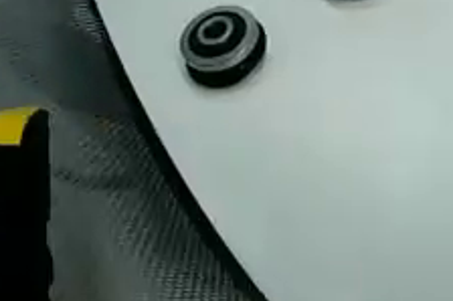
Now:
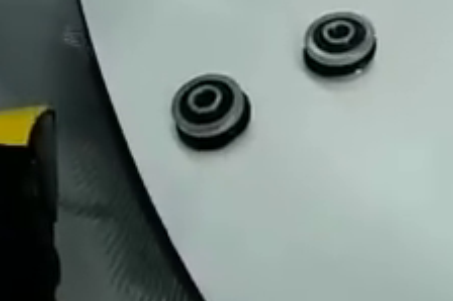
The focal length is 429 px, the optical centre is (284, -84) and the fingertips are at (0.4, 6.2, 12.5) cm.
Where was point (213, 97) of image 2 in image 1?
[224, 29]
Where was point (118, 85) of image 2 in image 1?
[122, 34]
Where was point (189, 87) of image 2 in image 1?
[198, 21]
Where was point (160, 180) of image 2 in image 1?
[173, 126]
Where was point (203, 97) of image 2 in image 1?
[213, 30]
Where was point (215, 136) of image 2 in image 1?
[228, 69]
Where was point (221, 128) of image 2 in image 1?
[234, 61]
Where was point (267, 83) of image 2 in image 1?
[280, 8]
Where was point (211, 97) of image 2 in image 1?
[221, 29]
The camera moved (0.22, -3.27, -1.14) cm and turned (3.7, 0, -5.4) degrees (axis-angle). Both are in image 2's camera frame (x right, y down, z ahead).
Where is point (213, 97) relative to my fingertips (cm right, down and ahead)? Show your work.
Match in image 1: (224, 29)
Lens distortion: too large to triangulate
Depth by eye: about 21.9 cm
Right of the camera: about -3.9 cm
Down from the camera: about 10.0 cm
From the fingertips = (right, down, depth) - fingertips = (-3.9, 10.0, 21.9) - (0.4, 6.2, 12.5) = (-4.3, 3.8, 9.4) cm
Between the fingers? no
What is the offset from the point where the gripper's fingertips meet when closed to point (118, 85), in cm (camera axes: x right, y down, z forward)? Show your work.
Match in image 1: (122, 34)
Lens distortion: too large to triangulate
Depth by eye: about 25.8 cm
Right of the camera: about -11.2 cm
Down from the camera: about 11.4 cm
From the fingertips = (right, down, depth) - fingertips = (-11.2, 11.4, 25.8) - (0.4, 6.2, 12.5) = (-11.6, 5.2, 13.3) cm
Between the fingers? no
